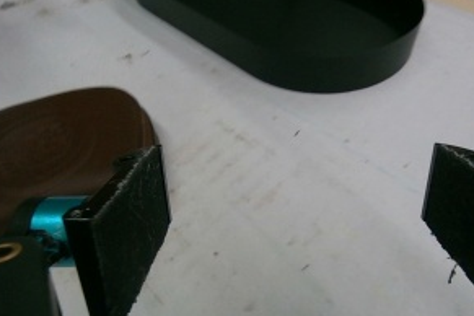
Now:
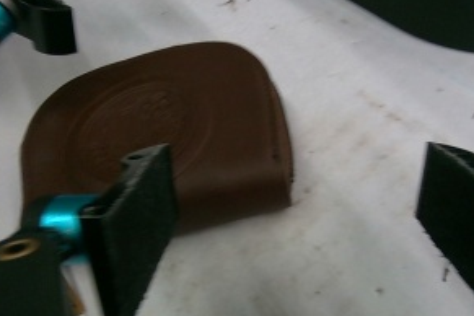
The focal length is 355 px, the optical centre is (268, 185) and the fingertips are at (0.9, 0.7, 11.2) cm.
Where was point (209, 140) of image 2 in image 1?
[90, 156]
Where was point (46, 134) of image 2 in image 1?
out of view
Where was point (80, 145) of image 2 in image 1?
out of view
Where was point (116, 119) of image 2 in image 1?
[19, 144]
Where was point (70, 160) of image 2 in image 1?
out of view
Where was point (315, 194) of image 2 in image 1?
[178, 194]
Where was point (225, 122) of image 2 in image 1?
[104, 143]
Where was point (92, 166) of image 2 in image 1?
out of view
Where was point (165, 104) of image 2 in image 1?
[60, 132]
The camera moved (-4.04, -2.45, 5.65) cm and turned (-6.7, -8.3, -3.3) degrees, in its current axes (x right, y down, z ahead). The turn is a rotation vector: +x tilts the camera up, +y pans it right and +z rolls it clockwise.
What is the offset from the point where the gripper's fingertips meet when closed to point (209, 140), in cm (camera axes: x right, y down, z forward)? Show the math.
In image 1: (90, 156)
Lens distortion: small
Without the rotation = (90, 156) rotated by (6.7, 8.3, 3.3) degrees = (151, 108)
Shift in x = 151 - 209 = -58 px
Pixels from centre = 151 - 268 = -117 px
Depth = (focal length × move right - pixels from centre × move ahead) / shift = (355 × (-4.04) - (-117) × 5.65) / (-58) = (-1434.2 - (-661.05)) / (-58) = -773.15 / (-58) = 13.3 cm
Right of the camera = (x - centre x) × depth / focal length = (209 - 268) × 13.3 / 355 = -2.2 cm
Down from the camera = (y - centre y) × depth / focal length = (140 - 185) × 13.3 / 355 = -1.7 cm
Offset = (right, down, depth) - fingertips = (-2.2, -1.7, 13.3) - (0.9, 0.7, 11.2) = (-3.1, -2.4, 2.1) cm
If I closed now, would that point be between the fingertips? no
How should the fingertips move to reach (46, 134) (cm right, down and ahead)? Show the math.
In image 1: out of view, so can't triangulate
Estimated depth ≈ 14.5 cm
Right of the camera = (x - centre x) × depth / focal length = (46 - 268) × 14.5 / 355 = -9.1 cm
Down from the camera = (y - centre y) × depth / focal length = (134 - 185) × 14.5 / 355 = -2.1 cm
Offset = (right, down, depth) - fingertips = (-9.1, -2.1, 14.5) - (0.9, 0.7, 11.2) = (-10.0, -2.8, 3.3) cm
If I closed now, would that point be between the fingertips? no
